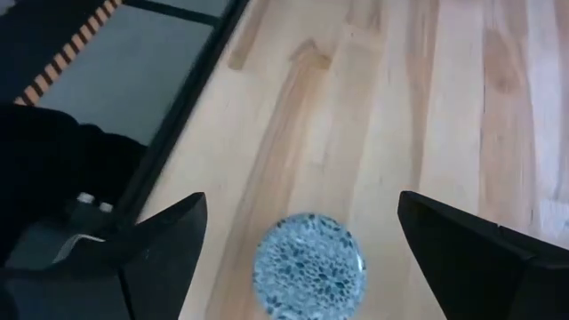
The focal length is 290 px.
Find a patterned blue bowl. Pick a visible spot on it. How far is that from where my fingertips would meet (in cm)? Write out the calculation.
Where the fingertips would meet: at (311, 207), depth ~ 10.9 cm
Patterned blue bowl: at (308, 274), depth ~ 15.2 cm
Ahead = object depth - fingertip depth = 15.2 - 10.9 = 4.3 cm
Right of the fingertips ~ 0.3 cm
Down from the fingertips ~ 4.3 cm
Distance = sqrt(ahead**2 + right**2 + down**2) = sqrt(4.3**2 + 0.3**2 + 4.3**2) = 6.1 cm
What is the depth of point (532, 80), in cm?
25.6
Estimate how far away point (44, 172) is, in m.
0.397
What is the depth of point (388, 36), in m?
0.275
